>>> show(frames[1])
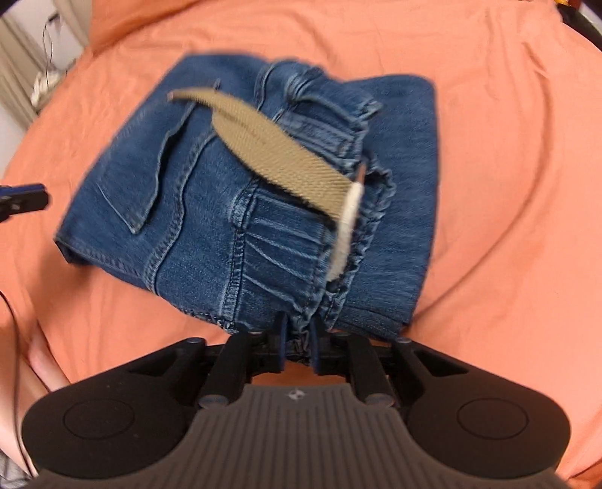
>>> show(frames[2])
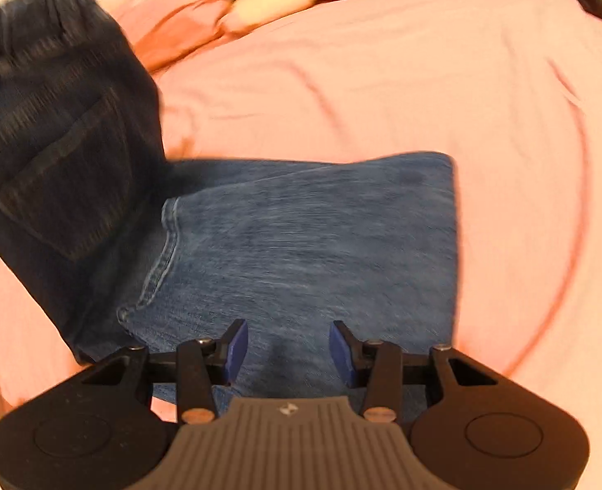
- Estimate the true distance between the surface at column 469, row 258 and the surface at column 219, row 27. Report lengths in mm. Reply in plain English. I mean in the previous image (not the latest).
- Going straight from the surface at column 469, row 258 to the surface at column 219, row 27 covers 615mm.
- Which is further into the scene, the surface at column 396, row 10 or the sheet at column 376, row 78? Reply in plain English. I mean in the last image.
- Seen from the camera, of the surface at column 396, row 10 and the sheet at column 376, row 78 the further one is the surface at column 396, row 10.
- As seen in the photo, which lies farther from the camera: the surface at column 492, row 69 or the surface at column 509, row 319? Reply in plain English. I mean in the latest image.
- Between the surface at column 509, row 319 and the surface at column 492, row 69, the one that lies farther from the camera is the surface at column 492, row 69.
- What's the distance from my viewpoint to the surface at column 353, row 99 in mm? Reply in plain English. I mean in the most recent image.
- The distance from the camera to the surface at column 353, row 99 comes out to 346mm.
